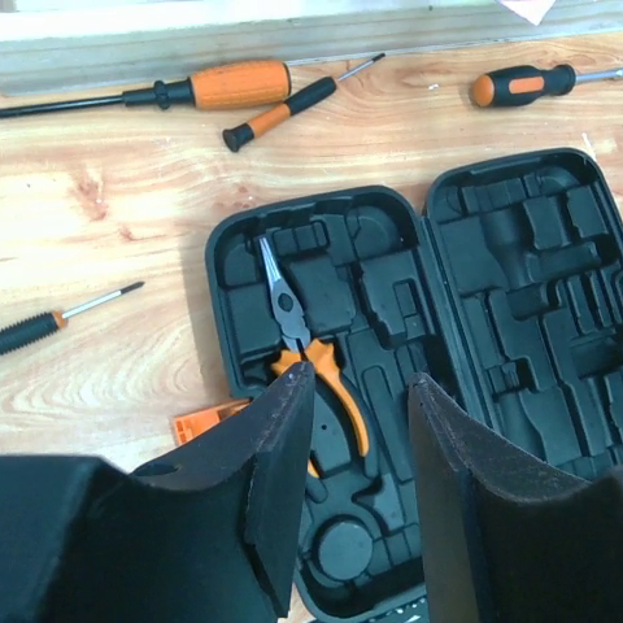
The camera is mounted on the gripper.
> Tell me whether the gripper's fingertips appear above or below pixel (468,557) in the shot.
The gripper's fingertips appear above pixel (468,557) in the shot.
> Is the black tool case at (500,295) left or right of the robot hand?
The black tool case at (500,295)? right.
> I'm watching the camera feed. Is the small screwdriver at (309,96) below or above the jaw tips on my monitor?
The small screwdriver at (309,96) appears above the jaw tips in the photo.
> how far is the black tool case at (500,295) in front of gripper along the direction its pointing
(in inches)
6.4 in in the pointing direction.
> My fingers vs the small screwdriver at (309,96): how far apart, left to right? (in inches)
Should be 1.7 in to the left.
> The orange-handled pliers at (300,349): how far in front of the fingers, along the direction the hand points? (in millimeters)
I'd say 102 mm.
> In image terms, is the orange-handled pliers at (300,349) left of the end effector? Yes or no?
Yes
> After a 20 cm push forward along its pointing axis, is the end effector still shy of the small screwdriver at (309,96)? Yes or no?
Yes
